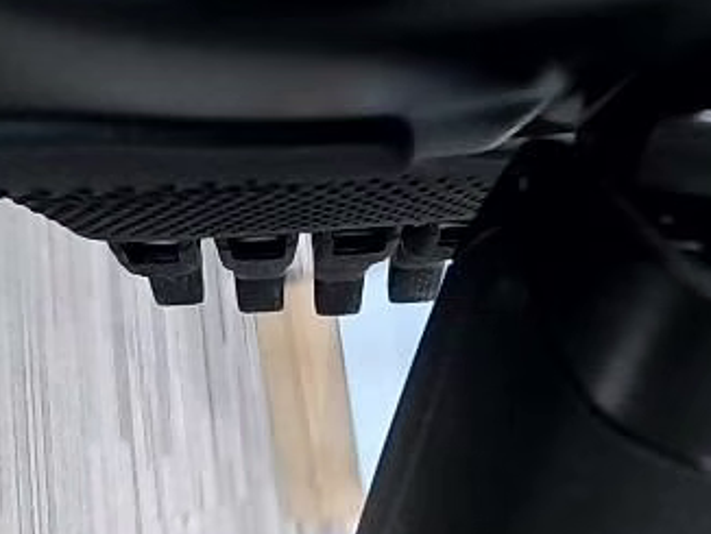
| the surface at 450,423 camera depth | 7.7 centimetres |
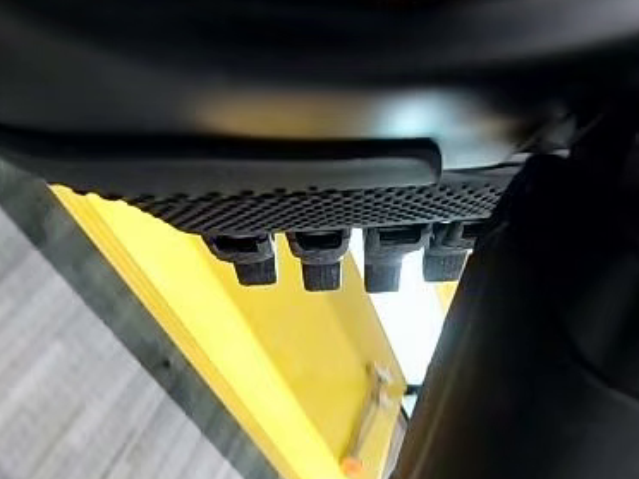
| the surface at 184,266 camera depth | 70.8 centimetres |
